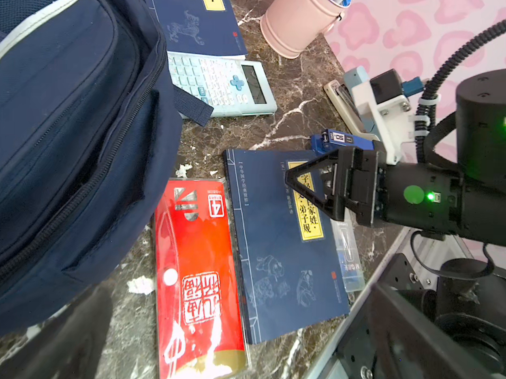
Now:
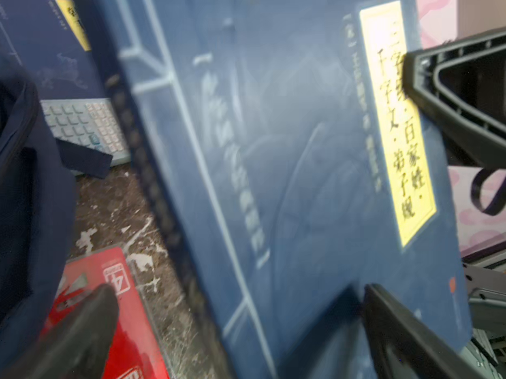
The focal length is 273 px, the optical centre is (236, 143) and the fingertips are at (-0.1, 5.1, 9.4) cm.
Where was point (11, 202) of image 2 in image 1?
[139, 131]
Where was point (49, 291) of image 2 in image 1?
[155, 199]
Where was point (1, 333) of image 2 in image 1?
[124, 216]
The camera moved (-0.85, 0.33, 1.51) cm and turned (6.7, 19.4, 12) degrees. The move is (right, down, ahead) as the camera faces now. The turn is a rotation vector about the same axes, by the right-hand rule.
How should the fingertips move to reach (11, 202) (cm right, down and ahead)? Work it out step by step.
In image 1: (139, 131)
Lens distortion: small
Without the rotation = (139, 131) rotated by (-6.7, -19.4, -12) degrees = (18, 200)
Disparity in x = 18 − 11 = 7 px, too small to triangulate
Estimated depth ≈ 16.7 cm
Right of the camera ≈ -13.8 cm
Down from the camera ≈ 3.4 cm
From the fingertips = (right, down, depth) − fingertips = (-13.8, 3.4, 16.7) − (-0.1, 5.1, 9.4) = (-13.7, -1.7, 7.3) cm
Is that point where the fingertips would close? no
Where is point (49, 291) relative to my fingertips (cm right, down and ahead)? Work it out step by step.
In image 1: (155, 199)
Lens distortion: small, but non-square pixels can throw off triangulation
Estimated depth ≈ 15.1 cm
Right of the camera ≈ -10.4 cm
Down from the camera ≈ 7.7 cm
From the fingertips = (right, down, depth) − fingertips = (-10.4, 7.7, 15.1) − (-0.1, 5.1, 9.4) = (-10.3, 2.6, 5.7) cm
Is that point where the fingertips would close? no
